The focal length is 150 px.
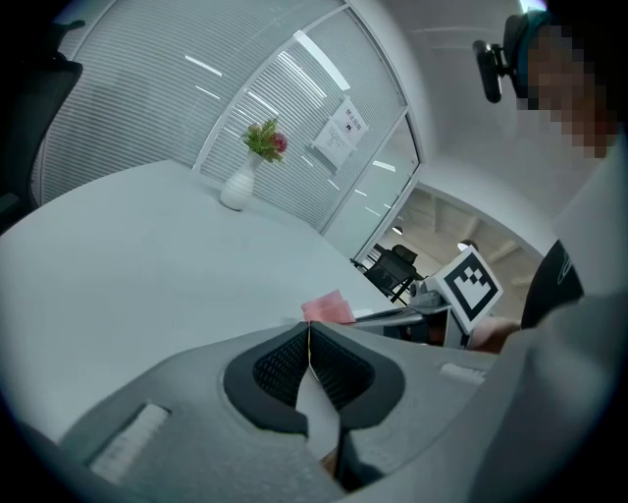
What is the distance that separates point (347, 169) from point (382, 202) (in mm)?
829

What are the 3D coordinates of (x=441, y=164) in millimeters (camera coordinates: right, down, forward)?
(1963, -1289, 1665)

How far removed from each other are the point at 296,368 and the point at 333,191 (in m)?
1.311

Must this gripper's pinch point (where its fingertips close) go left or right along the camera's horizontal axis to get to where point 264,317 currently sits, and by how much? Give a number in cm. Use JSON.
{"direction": "left", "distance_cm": 7.3}

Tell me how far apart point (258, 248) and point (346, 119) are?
1.199 metres

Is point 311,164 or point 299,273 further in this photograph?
point 311,164

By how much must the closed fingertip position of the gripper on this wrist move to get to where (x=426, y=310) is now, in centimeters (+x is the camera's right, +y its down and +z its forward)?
(10.6, 1.0, 1.2)

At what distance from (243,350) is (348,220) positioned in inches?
65.54

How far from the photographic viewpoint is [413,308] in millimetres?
146

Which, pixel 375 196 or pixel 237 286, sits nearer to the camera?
pixel 237 286

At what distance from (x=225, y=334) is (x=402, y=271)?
190.7 centimetres

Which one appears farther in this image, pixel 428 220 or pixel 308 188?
pixel 428 220

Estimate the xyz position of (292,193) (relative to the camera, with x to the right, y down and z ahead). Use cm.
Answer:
(-15.0, -41.2, 105.4)

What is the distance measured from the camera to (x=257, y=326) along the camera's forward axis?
163 mm

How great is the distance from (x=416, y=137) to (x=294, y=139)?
5.514ft

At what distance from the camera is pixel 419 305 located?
14.9 cm

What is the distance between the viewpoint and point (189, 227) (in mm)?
240

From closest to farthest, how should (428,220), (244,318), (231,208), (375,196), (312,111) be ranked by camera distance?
(244,318), (231,208), (312,111), (375,196), (428,220)

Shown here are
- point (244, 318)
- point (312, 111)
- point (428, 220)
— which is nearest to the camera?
point (244, 318)

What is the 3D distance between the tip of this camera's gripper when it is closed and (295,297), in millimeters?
163

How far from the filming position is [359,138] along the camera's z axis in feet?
3.446

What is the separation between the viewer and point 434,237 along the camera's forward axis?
3.639 meters

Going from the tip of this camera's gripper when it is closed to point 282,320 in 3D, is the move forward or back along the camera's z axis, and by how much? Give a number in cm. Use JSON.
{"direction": "forward", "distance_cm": 8.6}

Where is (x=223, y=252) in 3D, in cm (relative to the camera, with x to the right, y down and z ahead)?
(-16.3, 0.8, 24.5)

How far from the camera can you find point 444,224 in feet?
10.811

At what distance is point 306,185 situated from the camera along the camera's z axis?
3.545ft

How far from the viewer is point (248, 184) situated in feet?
1.488
